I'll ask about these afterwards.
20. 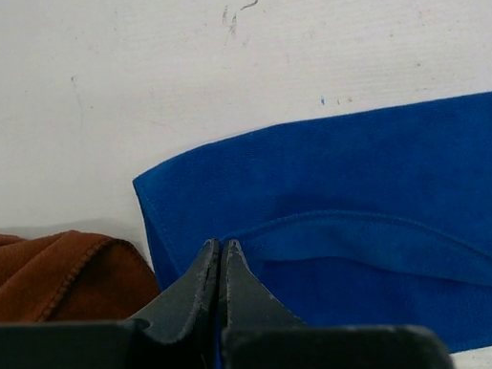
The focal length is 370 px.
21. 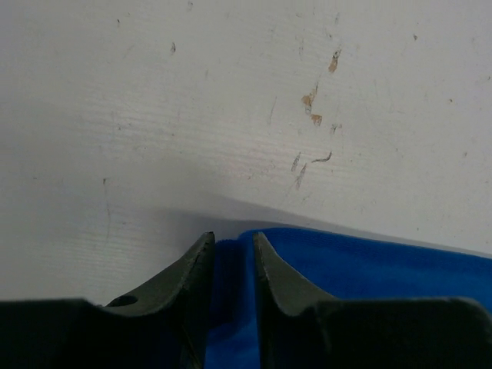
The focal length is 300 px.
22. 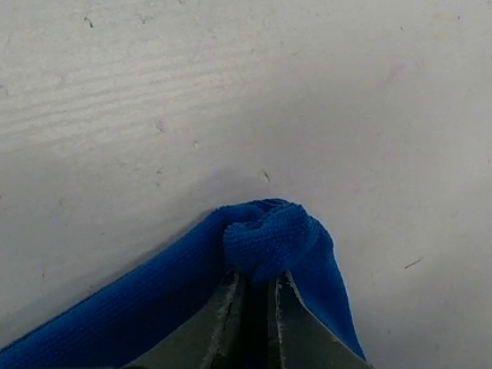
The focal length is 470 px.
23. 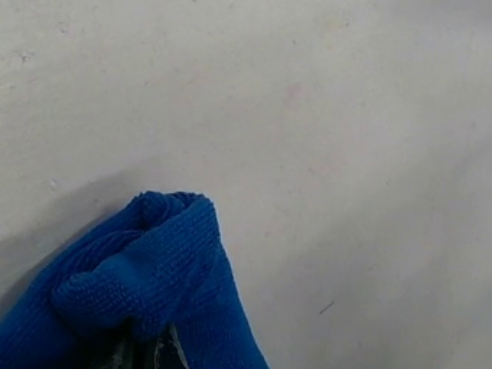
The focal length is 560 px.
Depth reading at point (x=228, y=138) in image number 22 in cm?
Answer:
16.6 cm.
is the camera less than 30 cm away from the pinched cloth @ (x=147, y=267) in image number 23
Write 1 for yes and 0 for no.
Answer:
1
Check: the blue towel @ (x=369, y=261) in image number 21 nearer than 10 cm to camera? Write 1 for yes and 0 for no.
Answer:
0
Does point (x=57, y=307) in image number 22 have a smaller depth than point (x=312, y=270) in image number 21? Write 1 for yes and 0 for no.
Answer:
1
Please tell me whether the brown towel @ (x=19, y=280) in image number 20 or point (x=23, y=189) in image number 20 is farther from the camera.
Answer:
Point (x=23, y=189) in image number 20.
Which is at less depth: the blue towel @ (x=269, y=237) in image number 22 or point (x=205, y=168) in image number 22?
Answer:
The blue towel @ (x=269, y=237) in image number 22.
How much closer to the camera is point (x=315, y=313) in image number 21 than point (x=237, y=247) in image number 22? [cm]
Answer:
10.0 cm.
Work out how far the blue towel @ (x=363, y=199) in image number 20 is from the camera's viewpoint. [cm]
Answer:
23.9 cm.
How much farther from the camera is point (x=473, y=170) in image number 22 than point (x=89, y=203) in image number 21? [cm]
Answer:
3.6 cm.
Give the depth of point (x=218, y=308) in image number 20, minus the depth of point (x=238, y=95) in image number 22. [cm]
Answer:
-8.3 cm.
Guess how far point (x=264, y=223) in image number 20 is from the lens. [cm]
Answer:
24.2 cm.
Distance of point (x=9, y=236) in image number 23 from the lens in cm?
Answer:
13.5 cm.
